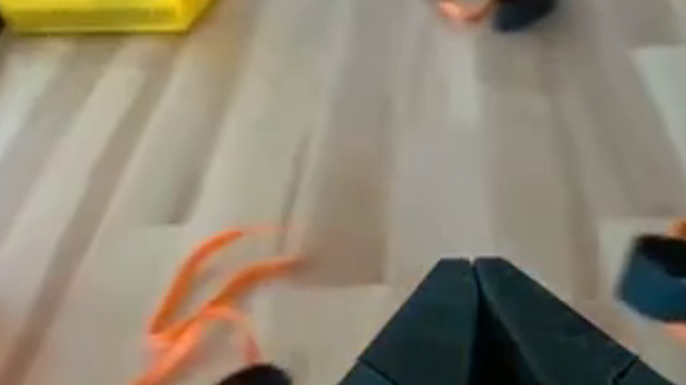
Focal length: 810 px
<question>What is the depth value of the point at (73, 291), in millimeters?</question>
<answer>Roughly 345 mm.</answer>
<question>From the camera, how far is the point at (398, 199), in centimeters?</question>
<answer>Roughly 36 cm.</answer>
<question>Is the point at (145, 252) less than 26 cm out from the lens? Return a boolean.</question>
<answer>False</answer>
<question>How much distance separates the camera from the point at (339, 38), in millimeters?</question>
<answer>Roughly 491 mm.</answer>
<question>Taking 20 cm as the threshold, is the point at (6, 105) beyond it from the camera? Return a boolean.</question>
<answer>True</answer>
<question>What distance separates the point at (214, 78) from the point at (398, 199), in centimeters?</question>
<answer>Roughly 16 cm.</answer>
